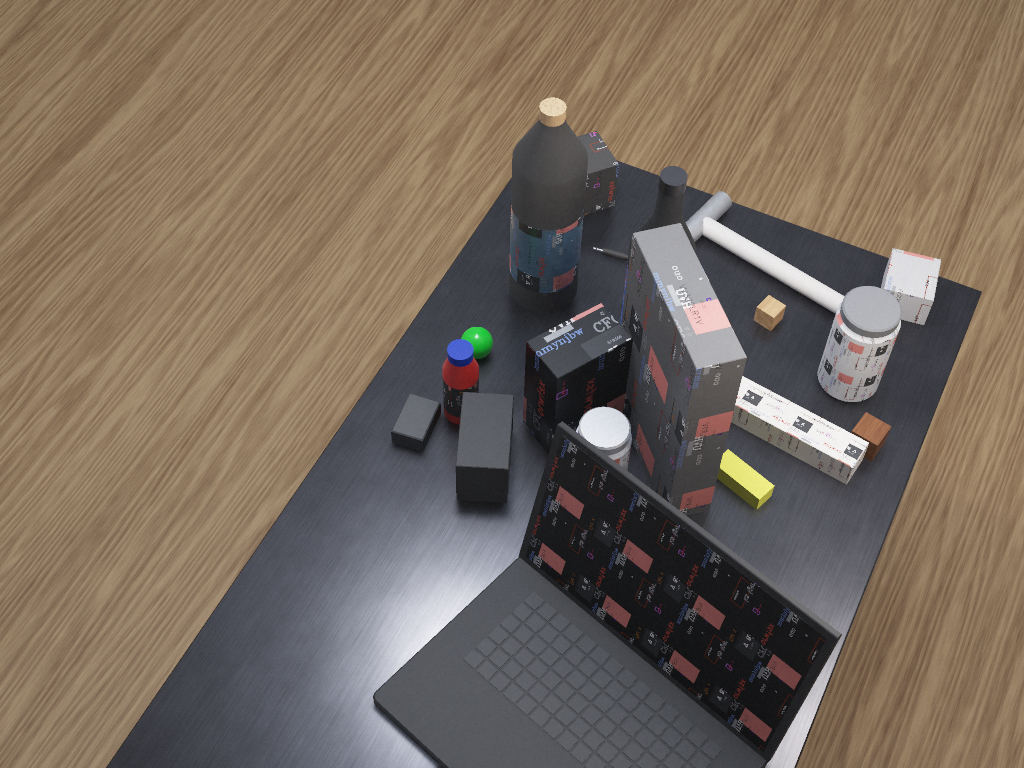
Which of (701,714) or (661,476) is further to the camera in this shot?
(661,476)

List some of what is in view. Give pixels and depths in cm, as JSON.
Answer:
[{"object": "cube", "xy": [872, 434], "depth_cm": 169.2}, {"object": "block", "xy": [744, 480], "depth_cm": 166.4}]

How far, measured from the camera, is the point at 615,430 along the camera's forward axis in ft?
5.117

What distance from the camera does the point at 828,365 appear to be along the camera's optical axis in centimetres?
173.2

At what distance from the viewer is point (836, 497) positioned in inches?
66.14

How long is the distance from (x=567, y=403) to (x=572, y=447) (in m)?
0.166

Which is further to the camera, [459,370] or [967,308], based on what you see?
[967,308]

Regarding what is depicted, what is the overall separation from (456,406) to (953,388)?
4.179 ft

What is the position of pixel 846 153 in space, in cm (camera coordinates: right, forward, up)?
(69.1, 298.2, 47.6)

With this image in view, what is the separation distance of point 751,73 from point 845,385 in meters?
1.548

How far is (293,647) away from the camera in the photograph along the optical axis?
1.556 meters

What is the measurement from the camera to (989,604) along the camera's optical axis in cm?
237.3

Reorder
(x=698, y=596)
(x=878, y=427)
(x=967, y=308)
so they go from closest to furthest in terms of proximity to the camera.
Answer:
(x=698, y=596), (x=878, y=427), (x=967, y=308)

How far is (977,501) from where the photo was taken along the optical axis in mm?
2490

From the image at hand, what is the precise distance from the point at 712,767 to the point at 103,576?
1.260 m

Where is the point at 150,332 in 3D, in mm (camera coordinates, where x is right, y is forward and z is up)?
(-670, 2674, 95)

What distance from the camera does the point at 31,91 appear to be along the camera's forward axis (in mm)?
3047

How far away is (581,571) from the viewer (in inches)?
60.91
